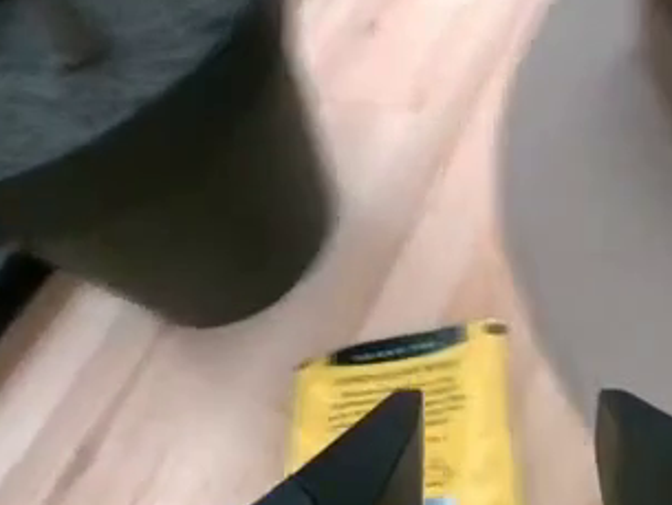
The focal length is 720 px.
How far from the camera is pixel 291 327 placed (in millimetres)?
240

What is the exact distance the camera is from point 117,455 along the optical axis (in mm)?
235

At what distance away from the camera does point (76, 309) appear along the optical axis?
27.9cm

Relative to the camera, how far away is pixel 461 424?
0.193 meters

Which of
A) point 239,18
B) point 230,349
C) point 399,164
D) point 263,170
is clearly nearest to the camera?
point 239,18

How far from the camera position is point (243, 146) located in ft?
0.625

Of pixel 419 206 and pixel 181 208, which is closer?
pixel 181 208

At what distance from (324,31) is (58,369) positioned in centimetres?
17.6

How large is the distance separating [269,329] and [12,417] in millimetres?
96

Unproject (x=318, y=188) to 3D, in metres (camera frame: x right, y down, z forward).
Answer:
(-0.005, -0.021, 0.241)

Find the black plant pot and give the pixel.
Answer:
(102, 109)

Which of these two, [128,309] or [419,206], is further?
[128,309]

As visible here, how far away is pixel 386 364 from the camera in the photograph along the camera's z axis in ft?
0.697

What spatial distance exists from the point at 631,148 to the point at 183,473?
17.7cm

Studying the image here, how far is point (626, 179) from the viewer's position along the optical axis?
22.4 centimetres

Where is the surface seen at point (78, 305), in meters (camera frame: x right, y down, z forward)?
(-0.094, 0.020, 0.280)

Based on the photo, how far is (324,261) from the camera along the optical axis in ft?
0.821

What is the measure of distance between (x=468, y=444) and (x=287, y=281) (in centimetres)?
8.6
